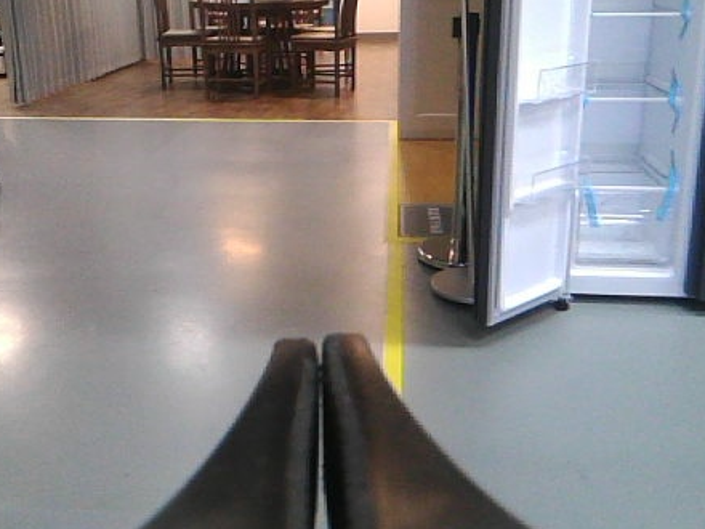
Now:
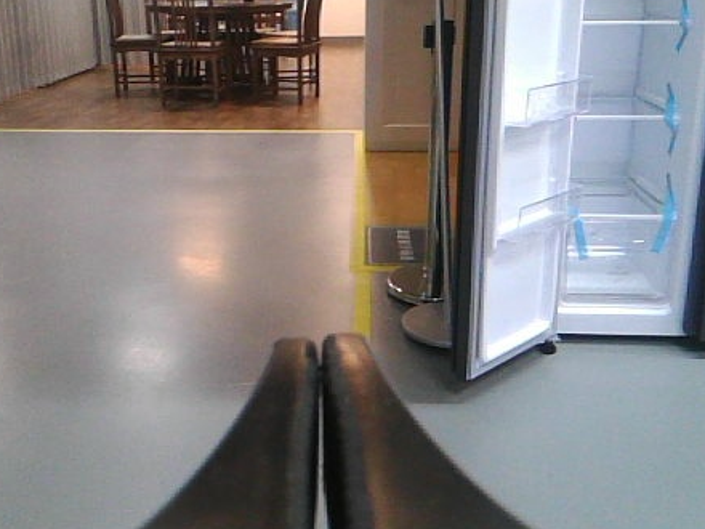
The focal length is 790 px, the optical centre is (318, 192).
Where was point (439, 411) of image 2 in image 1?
[463, 353]
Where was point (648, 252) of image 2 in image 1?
[653, 221]
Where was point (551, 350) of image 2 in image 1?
[565, 307]
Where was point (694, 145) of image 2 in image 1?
[693, 123]
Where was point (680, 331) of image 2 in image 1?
[681, 292]
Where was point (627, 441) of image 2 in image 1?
[624, 378]
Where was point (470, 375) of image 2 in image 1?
[489, 323]
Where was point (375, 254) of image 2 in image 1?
[407, 227]
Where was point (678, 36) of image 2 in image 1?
[680, 26]
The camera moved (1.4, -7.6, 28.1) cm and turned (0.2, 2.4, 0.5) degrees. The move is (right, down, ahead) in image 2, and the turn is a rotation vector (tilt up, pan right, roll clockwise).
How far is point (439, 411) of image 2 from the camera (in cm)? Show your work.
Same point in image 1: (463, 353)
Lens distortion: small
Without the rotation = (463, 353) rotated by (-0.2, -2.4, -0.5) degrees = (431, 354)
Shift in y = 354 − 411 = -57 px
Pixels from centre = 354 − 192 = 162 px
Depth = (focal length × move down − pixels from centre × move ahead) / shift = (790 × (-7.6) − 162 × 28.1) / (-57) = (-6004 − 4552.2) / (-57) = -10556.2 / (-57) = 185.2 cm
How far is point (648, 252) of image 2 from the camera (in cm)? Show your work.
Same point in image 1: (653, 221)
Lens distortion: small
Without the rotation = (653, 221) rotated by (-0.2, -2.4, -0.5) degrees = (615, 221)
Shift in x = 615 − 648 = -33 px
Pixels from centre = 615 − 318 = 297 px
Depth = (focal length × move right − pixels from centre × move ahead) / shift = (790 × 1.4 − 297 × 28.1) / (-33) = (1106 − 8345.7) / (-33) = -7239.7 / (-33) = 219.4 cm
